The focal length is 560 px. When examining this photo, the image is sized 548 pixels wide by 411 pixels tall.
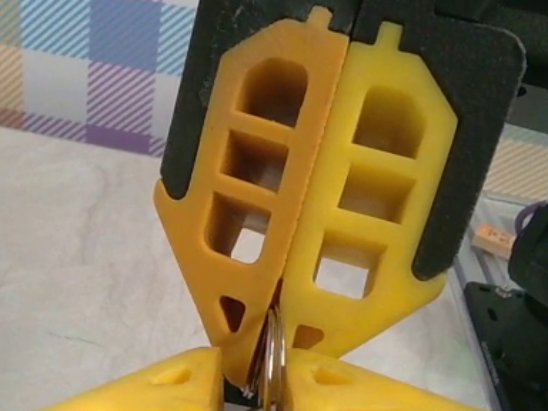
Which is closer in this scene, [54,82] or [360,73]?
[360,73]

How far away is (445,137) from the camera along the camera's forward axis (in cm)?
8.6

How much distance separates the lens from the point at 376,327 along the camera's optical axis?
93 millimetres

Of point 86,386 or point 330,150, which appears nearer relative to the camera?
point 330,150

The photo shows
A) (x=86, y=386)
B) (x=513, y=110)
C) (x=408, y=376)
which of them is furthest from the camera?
(x=408, y=376)

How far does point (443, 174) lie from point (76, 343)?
1.235ft

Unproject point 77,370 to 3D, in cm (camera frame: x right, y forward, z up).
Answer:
(-13.6, 38.8, -11.4)

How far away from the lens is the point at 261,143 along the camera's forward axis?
0.301 ft

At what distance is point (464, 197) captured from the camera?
87 mm

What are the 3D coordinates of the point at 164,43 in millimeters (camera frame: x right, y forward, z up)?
(-134, 671, 199)

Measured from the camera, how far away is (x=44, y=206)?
0.54 meters

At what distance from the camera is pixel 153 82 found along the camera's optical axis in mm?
697

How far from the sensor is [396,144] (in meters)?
0.10

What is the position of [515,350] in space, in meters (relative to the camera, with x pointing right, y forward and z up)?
(0.184, 0.442, -0.110)

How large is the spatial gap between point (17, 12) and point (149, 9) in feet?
0.55

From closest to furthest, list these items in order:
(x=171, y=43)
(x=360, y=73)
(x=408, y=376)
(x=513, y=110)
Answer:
(x=360, y=73), (x=513, y=110), (x=408, y=376), (x=171, y=43)

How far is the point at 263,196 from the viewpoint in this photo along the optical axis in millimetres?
91

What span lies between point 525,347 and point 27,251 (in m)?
0.41

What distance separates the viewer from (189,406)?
0.07 m

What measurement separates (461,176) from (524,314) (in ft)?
1.29

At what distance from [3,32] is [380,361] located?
0.59 meters

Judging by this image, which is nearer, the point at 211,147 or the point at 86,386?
the point at 211,147
